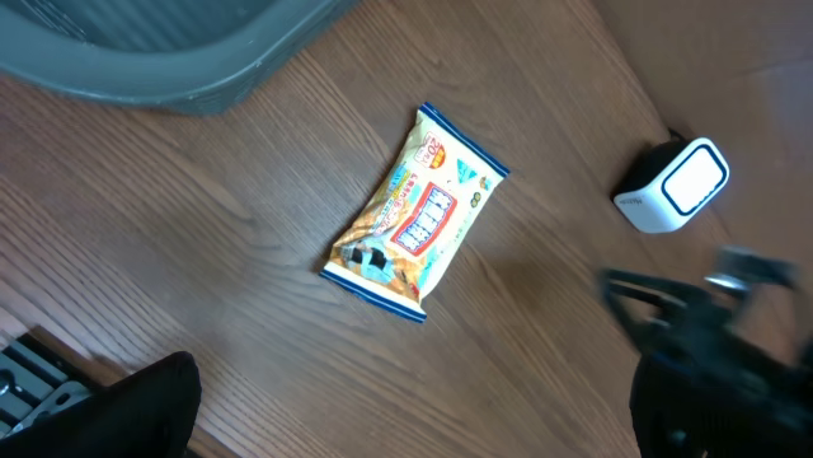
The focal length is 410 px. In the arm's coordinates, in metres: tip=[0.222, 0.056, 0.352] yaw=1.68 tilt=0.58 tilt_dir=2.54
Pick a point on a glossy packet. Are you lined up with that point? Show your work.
Glossy packet: at (394, 252)
Going straight down, the gripper lands at: (269, 252)
Gap right in the image ≈ 0.129 m
Gap up in the image ≈ -0.001 m
Image right, in the arm's axes = (cos(yaw), sin(yaw)) = (cos(1.68), sin(1.68)) = (-0.109, 0.994)
Image up, in the arm's axes = (-sin(yaw), cos(yaw)) = (-0.994, -0.109)
Move = gap right × image right + gap up × image up = 0.129 × (-0.109, 0.994) + (-0.001) × (-0.994, -0.109) = (-0.013, 0.128) m
Target = tip + move = (0.222, 0.056) + (-0.013, 0.128) = (0.209, 0.184) m
Length of the move = √((-0.013)² + 0.128²) = 0.129 m
Lined up (within 0.02 m)? 0.129 ≥ 0.02, so no
